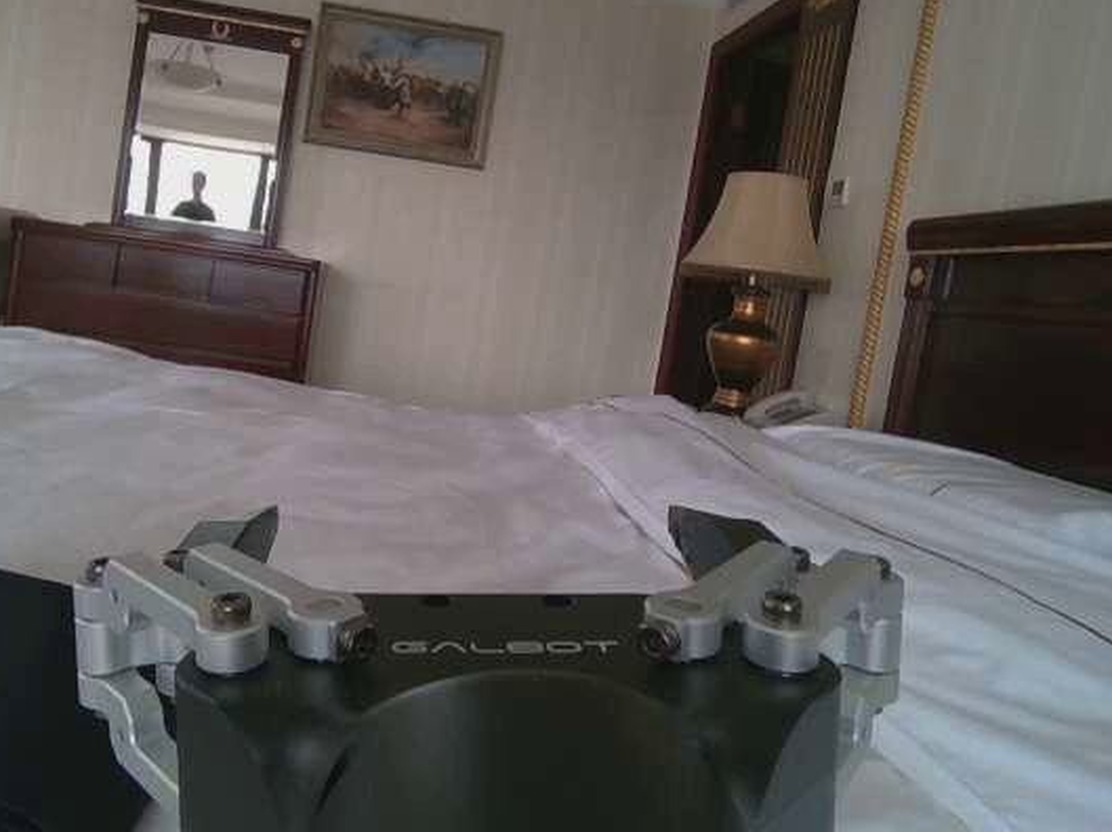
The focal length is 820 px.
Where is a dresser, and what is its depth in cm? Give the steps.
Position in the image: (177, 297)
Opposite edges: (14, 271), (313, 320)
Size in the image = √((313 − 14)² + (320 − 271)²) = 303 px
Real size ≈ 113.3 cm
Distance = focal length × real size / size in the image = 820 × 113.3 / 303 = 306.6 cm
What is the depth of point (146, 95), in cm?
348.9
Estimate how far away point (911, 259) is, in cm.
197.7
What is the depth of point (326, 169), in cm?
362.1
